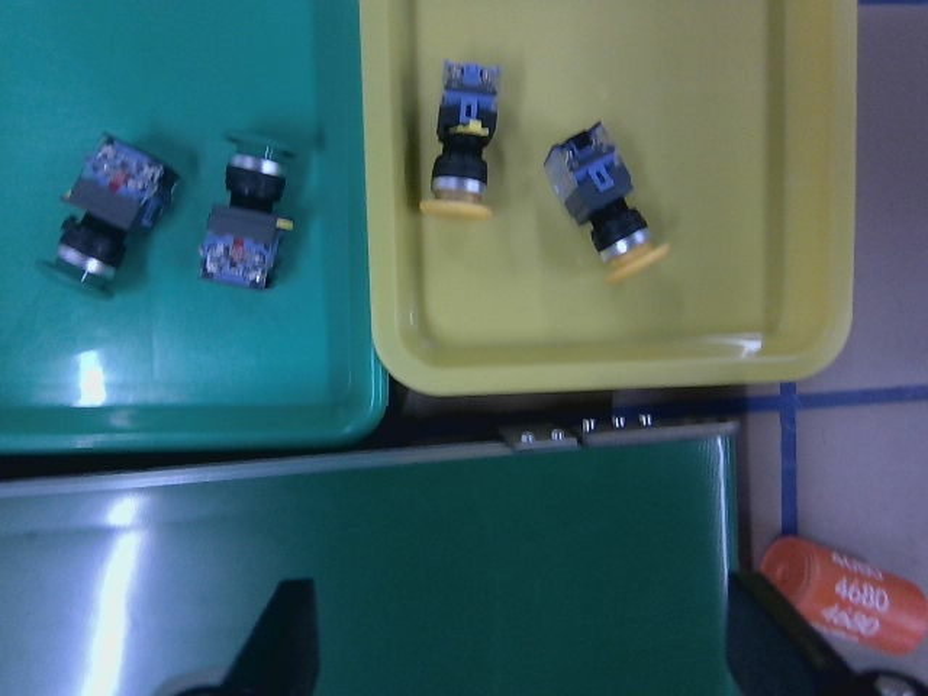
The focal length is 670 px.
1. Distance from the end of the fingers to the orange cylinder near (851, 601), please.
approximately 30.7 cm
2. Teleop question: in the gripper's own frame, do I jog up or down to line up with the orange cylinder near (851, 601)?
down
